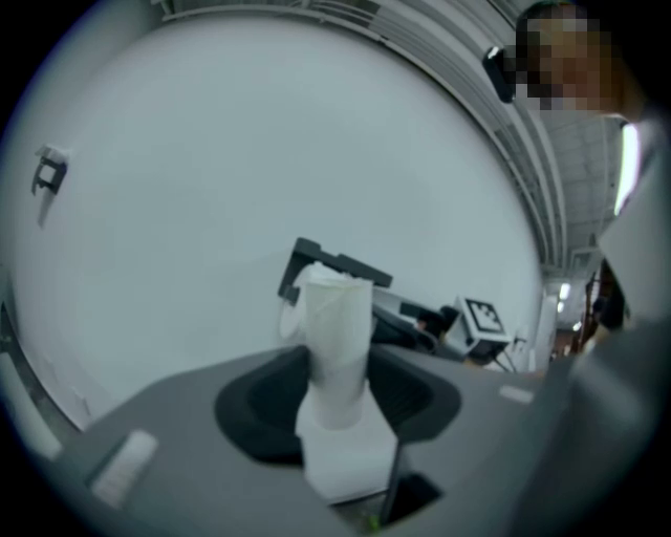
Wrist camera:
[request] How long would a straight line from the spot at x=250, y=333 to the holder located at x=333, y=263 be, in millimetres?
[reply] 211mm
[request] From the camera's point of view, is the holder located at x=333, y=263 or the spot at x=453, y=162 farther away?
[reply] the spot at x=453, y=162
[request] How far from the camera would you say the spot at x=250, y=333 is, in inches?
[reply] 10.5in
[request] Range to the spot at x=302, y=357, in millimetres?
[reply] 82mm
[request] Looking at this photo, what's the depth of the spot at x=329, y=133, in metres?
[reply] 0.327m
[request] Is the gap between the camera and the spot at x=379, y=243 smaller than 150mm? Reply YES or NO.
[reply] NO
